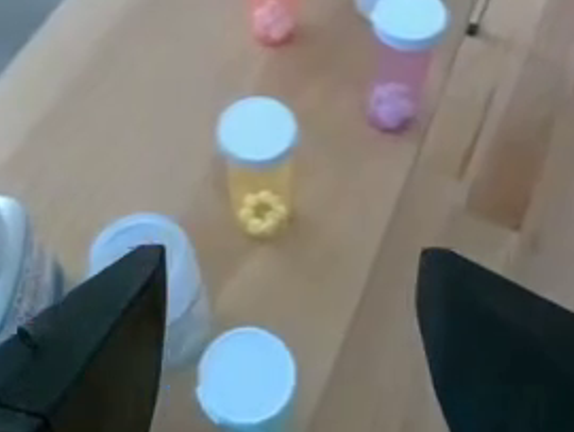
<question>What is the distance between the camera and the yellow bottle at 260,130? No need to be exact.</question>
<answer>The yellow bottle at 260,130 is at a depth of 23 centimetres.</answer>
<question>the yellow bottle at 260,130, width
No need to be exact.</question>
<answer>The breadth of the yellow bottle at 260,130 is about 2 centimetres.</answer>
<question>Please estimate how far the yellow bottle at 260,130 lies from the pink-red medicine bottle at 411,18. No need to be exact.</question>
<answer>The 3D distance between the yellow bottle at 260,130 and the pink-red medicine bottle at 411,18 comes to 7 centimetres.</answer>
